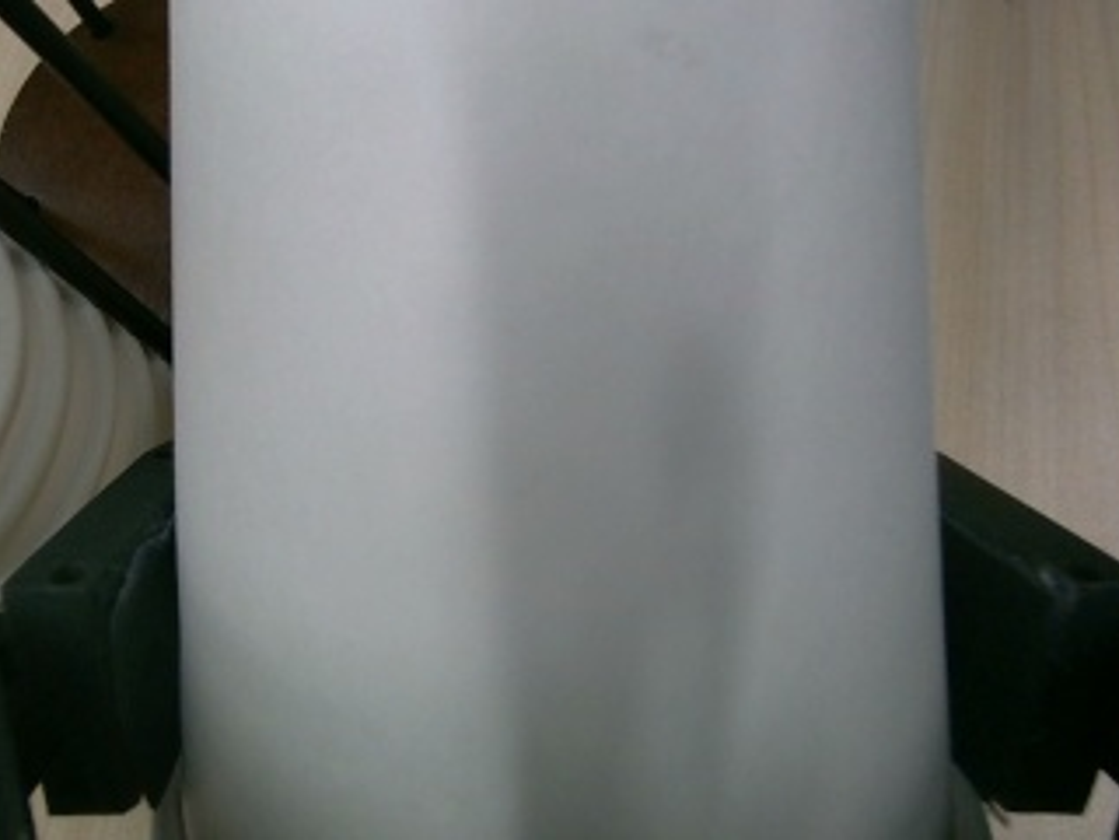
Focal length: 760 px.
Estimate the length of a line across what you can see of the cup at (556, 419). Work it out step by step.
Physical size ≈ 6.3 cm
Opposite edges: (176, 419), (931, 419)
Size in the image = 931 − 176 = 755 px
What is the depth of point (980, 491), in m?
0.072
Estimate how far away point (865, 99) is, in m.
0.055
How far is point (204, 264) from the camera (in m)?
0.061
